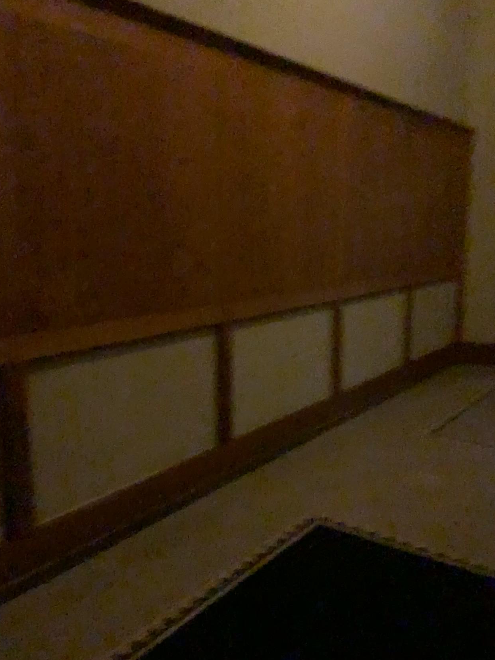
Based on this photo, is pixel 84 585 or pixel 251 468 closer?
pixel 84 585

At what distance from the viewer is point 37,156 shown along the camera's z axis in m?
2.25

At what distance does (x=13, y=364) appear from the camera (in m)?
2.27

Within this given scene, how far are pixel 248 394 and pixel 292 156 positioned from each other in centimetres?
134

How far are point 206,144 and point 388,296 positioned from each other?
2231mm

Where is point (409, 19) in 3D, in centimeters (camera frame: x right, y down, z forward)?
(115, -222, 459)

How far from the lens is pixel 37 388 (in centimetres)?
237

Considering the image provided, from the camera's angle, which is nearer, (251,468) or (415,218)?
(251,468)

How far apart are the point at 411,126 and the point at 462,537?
314 cm

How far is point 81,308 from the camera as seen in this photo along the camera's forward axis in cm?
249

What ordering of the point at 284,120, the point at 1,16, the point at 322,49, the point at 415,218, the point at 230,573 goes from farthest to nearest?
the point at 415,218 → the point at 322,49 → the point at 284,120 → the point at 230,573 → the point at 1,16

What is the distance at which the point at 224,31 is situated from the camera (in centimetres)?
301

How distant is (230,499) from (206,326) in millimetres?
861

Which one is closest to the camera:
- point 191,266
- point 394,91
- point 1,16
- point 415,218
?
point 1,16

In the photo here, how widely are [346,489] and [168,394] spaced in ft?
3.44

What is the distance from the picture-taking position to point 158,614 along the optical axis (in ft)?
7.28

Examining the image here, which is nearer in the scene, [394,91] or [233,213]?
[233,213]

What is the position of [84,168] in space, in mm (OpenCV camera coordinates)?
(-620, -615, 2423)

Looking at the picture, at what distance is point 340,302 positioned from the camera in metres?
4.15

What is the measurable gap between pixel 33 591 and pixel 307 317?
218 cm

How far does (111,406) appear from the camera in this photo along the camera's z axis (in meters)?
2.69

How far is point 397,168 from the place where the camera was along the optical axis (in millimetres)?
4625

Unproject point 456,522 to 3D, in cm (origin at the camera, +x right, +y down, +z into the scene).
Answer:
(95, 87, 291)
